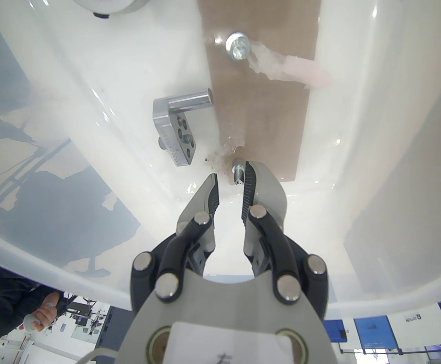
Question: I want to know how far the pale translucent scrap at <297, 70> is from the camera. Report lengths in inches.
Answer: 3.8 in.

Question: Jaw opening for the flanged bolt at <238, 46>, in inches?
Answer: 0.5 in.

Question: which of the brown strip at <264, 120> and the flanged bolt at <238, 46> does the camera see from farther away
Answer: The brown strip.

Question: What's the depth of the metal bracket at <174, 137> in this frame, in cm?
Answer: 9.9 cm.

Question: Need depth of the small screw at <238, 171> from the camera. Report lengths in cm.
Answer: 13.0 cm.

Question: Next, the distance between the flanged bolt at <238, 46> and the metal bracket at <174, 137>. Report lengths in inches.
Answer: 2.6 in.

